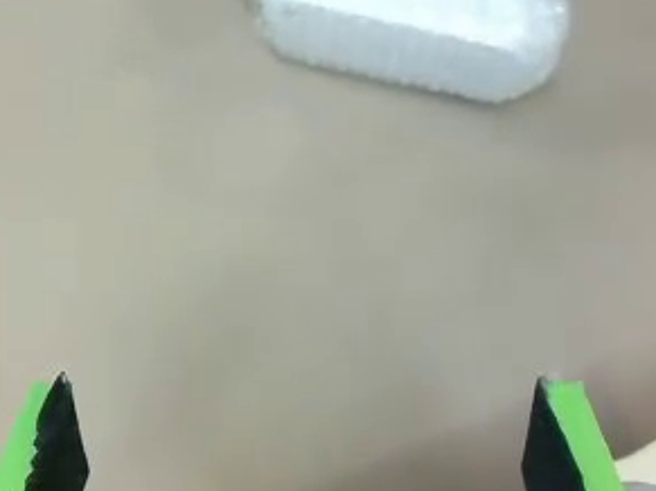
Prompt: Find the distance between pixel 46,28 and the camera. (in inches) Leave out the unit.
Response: 18.3

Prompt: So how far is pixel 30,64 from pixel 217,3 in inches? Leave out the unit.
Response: 4.7

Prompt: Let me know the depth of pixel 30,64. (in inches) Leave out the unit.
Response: 18.1

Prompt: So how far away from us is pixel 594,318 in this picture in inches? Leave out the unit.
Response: 17.4

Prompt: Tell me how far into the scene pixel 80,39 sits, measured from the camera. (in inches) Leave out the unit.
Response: 18.3

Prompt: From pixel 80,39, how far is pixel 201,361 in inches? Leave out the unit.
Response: 8.1

